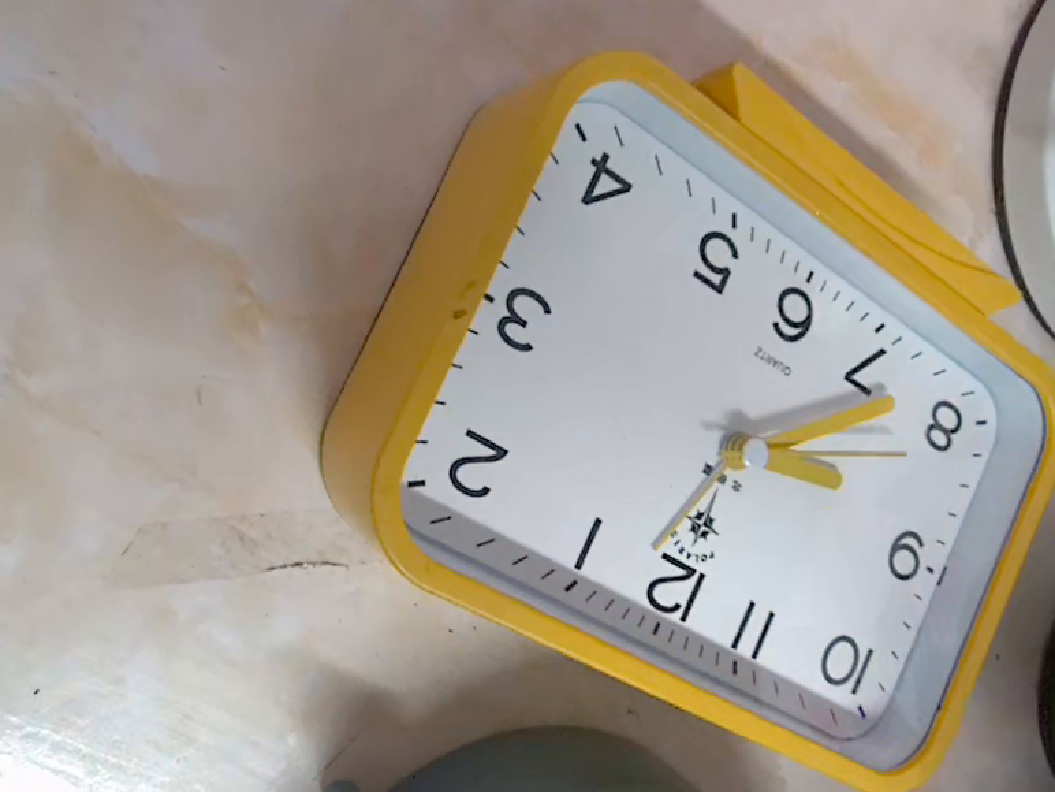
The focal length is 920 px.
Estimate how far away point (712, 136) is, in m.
0.175
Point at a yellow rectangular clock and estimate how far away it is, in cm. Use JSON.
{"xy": [694, 432], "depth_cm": 19.3}
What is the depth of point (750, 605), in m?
0.200
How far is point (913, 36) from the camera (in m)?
0.233
